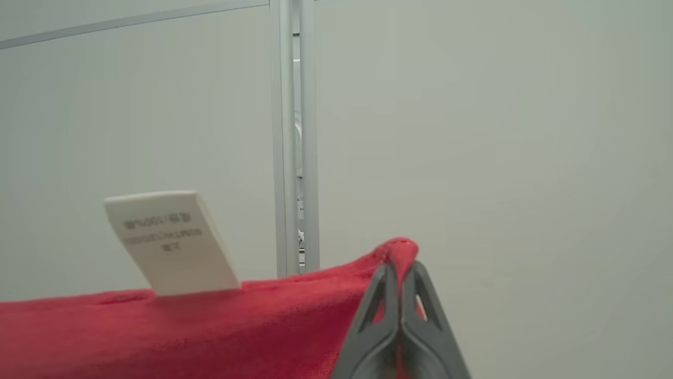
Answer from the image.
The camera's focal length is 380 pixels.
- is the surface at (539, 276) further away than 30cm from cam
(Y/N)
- Y
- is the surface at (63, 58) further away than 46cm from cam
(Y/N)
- Y
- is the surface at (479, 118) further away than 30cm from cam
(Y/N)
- Y
